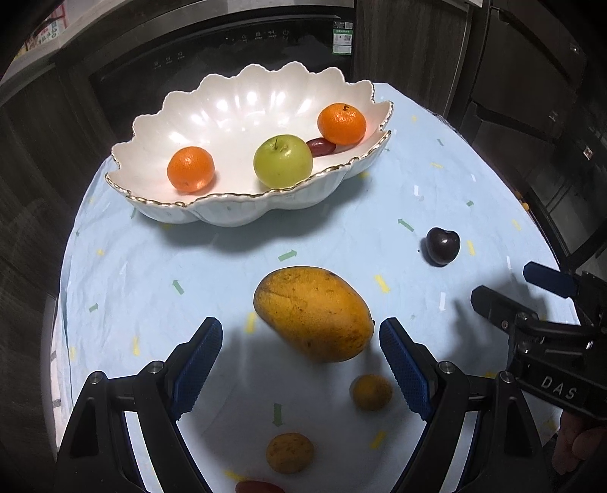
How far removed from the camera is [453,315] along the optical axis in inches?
5.57

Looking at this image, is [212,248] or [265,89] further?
[265,89]

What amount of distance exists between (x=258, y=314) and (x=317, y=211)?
9.7 centimetres

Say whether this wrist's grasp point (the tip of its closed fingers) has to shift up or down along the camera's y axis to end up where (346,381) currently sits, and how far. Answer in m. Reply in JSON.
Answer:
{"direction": "down", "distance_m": 0.041}

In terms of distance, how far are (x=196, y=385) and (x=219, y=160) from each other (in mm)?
221

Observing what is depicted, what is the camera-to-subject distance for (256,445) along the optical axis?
0.107 metres

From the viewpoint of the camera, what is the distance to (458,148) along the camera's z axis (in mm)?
235

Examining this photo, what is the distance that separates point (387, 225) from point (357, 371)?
11.7cm

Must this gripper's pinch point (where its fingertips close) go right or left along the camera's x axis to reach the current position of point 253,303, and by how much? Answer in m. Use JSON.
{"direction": "left", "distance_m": 0.032}

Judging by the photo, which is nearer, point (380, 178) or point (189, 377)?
point (189, 377)

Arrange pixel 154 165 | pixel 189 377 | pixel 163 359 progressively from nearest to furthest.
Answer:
pixel 189 377 < pixel 163 359 < pixel 154 165

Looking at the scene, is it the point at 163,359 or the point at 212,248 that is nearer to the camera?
the point at 163,359

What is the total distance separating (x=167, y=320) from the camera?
150 mm

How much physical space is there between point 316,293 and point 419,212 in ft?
0.432

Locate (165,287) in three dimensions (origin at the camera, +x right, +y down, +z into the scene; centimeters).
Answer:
(-10.7, 2.4, 16.3)

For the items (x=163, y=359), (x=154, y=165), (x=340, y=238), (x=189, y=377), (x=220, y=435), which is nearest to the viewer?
(x=189, y=377)

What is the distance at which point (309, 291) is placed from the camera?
0.126 m

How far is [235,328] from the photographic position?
0.485 ft

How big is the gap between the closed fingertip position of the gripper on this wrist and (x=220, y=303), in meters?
0.062

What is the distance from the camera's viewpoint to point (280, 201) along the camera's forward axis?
13.8 centimetres

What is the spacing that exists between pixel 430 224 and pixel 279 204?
0.435 feet

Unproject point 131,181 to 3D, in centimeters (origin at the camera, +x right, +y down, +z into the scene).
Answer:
(-15.5, -7.0, 16.6)

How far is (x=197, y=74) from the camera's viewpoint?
13.41 inches

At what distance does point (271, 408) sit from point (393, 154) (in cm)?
26.3

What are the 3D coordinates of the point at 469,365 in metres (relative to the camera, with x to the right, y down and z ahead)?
(0.120, 0.076, 0.121)

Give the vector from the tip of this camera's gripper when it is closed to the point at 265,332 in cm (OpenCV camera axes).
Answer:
(-2.2, 1.4, 1.5)

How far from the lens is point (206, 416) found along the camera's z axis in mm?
116
